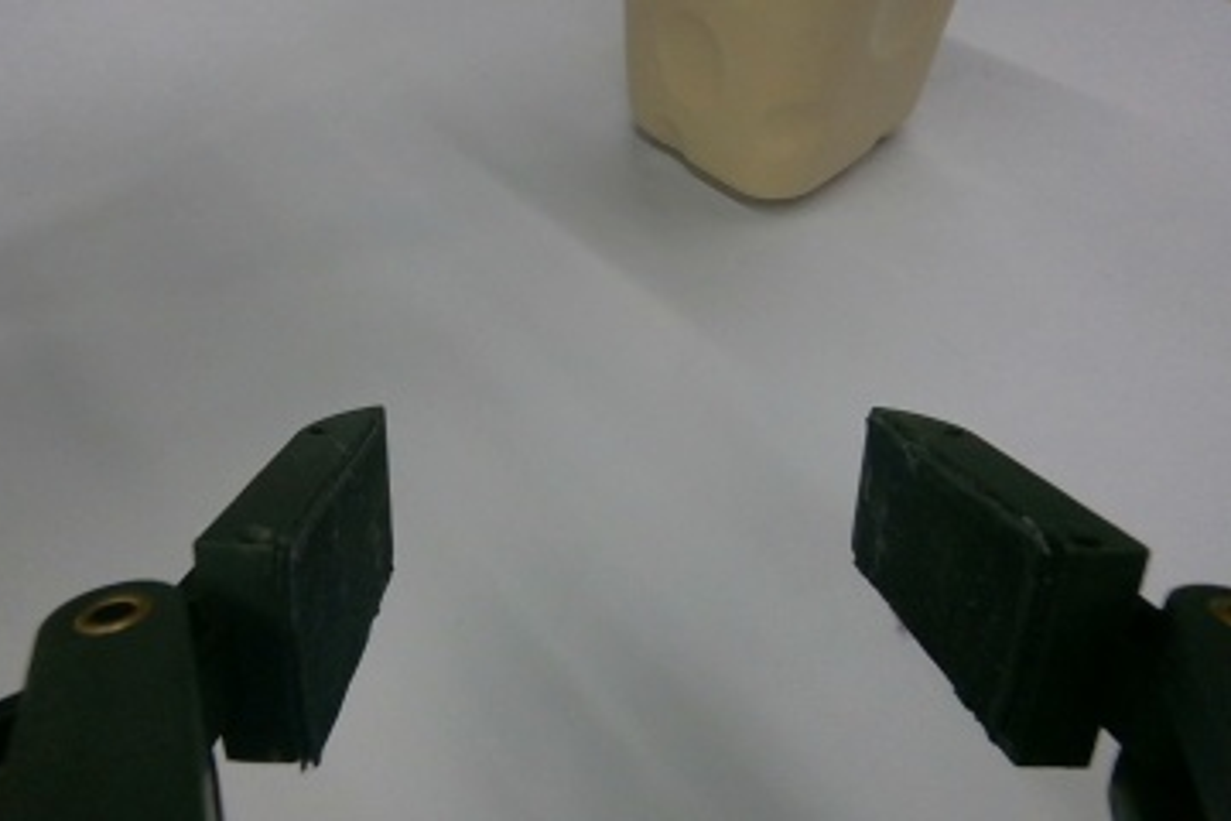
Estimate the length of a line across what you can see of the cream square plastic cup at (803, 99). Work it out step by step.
Real size ≈ 9.4 cm
Opposite edges: (630, 99), (918, 99)
Apparent size = 918 - 630 = 288 px
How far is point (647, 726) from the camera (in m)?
0.166
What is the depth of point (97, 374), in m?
0.240
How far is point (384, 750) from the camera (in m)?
0.169
